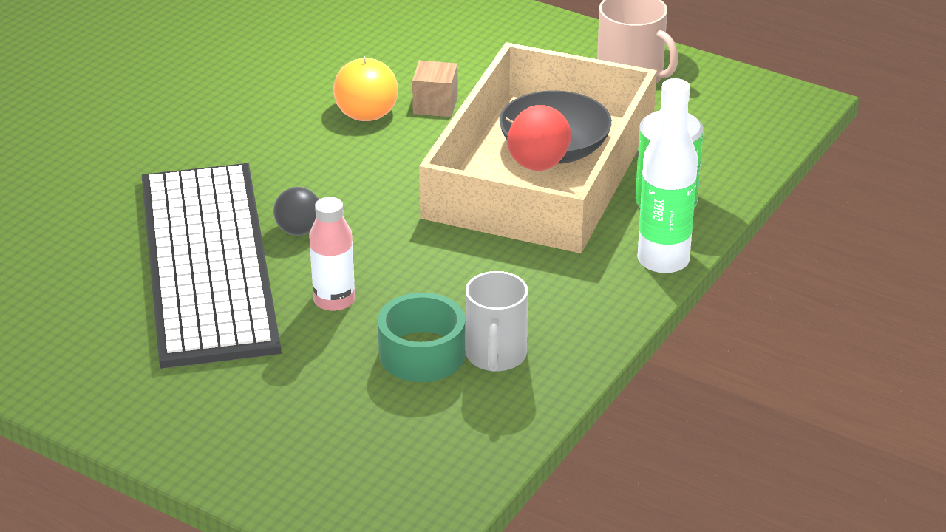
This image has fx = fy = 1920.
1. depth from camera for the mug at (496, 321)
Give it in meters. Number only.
2.00
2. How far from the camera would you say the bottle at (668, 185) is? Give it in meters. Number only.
2.12
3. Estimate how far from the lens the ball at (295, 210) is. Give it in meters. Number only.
2.21
